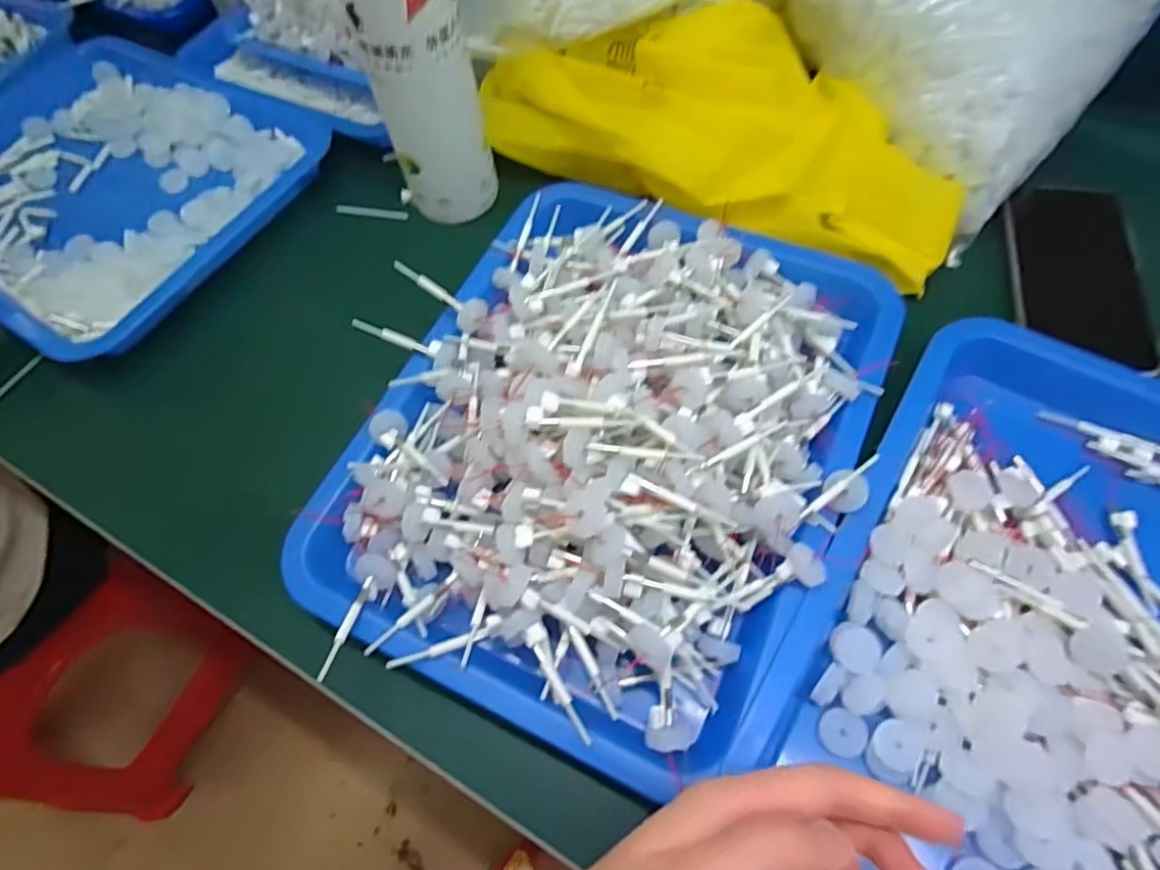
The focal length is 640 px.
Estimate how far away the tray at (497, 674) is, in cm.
36.0
